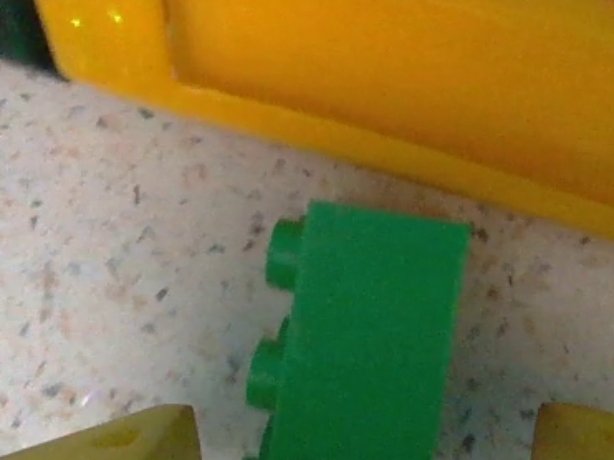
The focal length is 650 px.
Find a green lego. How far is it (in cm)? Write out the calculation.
Pixel: (350, 376)
Endpoints: (247, 387), (439, 417)
Size in the image = √((439 - 247)² + (417 - 387)²) = 194 px
Physical size ≈ 2.4 cm
Distance from the camera = focal length × physical size / size in the image = 650 × 2.4 / 194 = 8.0 cm
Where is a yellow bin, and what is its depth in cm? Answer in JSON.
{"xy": [581, 9], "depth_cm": 5.8}
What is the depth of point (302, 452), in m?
0.076
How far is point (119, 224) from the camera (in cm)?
11.1
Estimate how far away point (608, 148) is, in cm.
6.5
